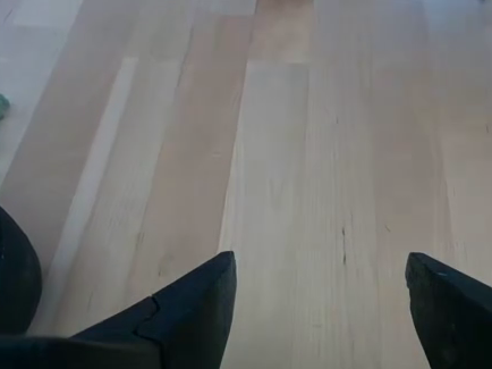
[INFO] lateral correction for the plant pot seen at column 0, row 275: left by 5 in
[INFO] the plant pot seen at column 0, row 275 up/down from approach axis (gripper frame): down by 1 in
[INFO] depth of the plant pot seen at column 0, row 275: 6 in
